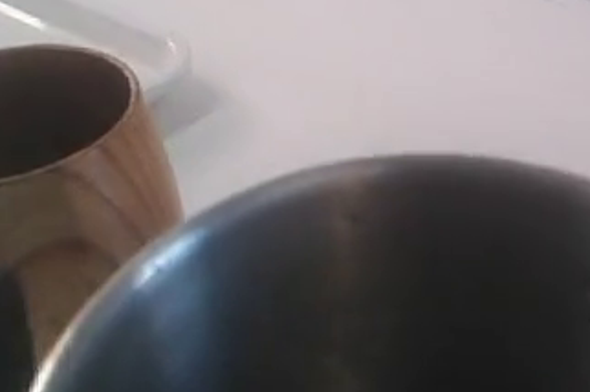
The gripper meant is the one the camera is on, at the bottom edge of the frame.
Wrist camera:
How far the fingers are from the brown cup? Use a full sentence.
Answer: The separation between the fingertips and the brown cup measures 17 centimetres.
